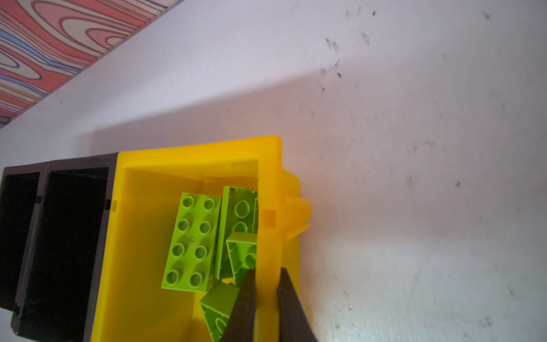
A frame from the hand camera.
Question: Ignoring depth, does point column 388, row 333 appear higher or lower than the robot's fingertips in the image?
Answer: lower

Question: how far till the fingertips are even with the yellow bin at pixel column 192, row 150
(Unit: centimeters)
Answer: 4 centimeters

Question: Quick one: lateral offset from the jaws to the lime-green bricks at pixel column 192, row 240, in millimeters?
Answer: 52 millimeters to the left

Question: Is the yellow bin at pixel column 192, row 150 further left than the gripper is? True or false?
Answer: true

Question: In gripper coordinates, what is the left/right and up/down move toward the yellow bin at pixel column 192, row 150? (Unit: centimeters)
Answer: 4 centimeters to the left, 5 centimeters up

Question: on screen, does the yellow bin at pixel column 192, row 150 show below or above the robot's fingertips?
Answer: above

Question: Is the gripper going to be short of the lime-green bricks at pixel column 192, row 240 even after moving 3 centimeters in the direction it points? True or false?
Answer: true

